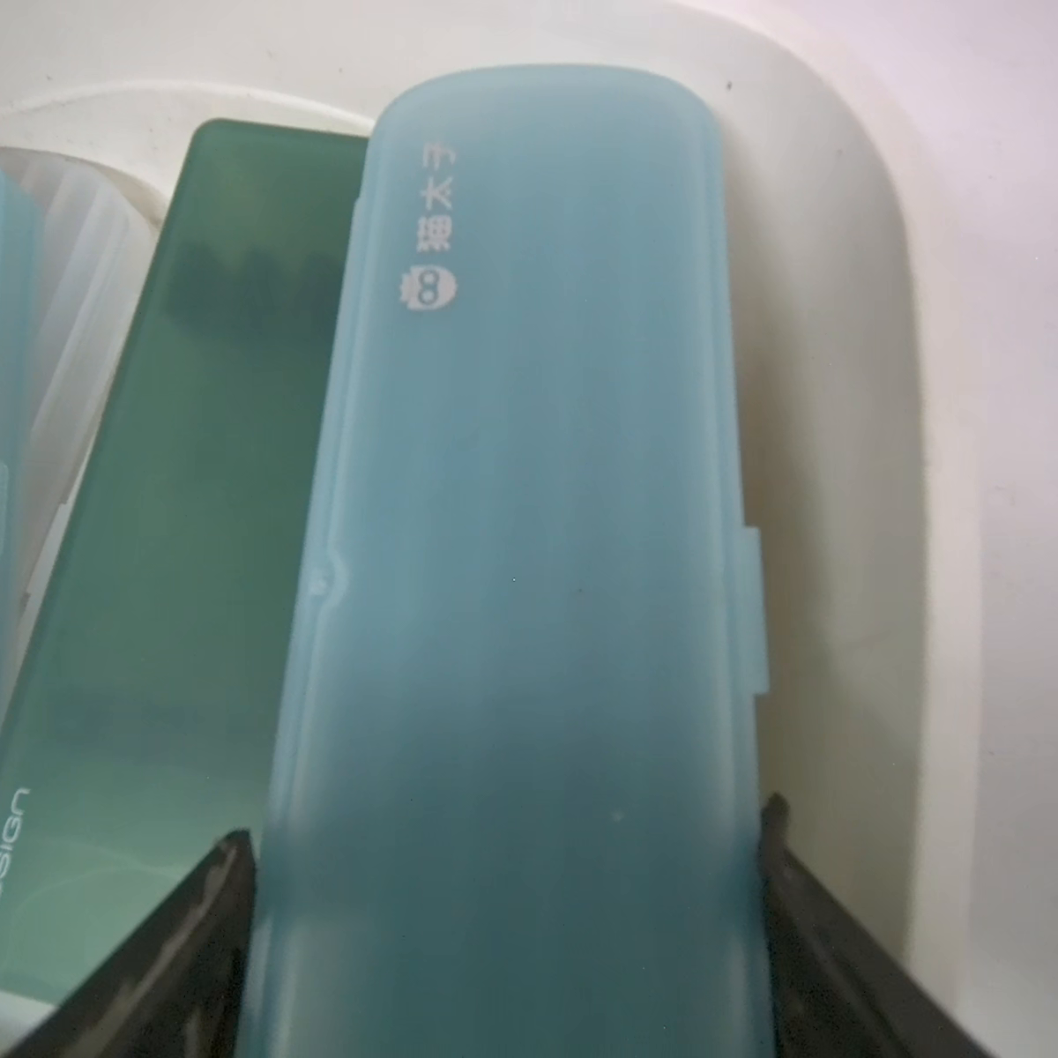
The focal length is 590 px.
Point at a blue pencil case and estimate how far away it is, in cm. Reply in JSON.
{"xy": [606, 685], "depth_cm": 9.4}
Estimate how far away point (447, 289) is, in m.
0.116
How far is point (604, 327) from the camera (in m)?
0.113
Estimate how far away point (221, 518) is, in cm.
13.6
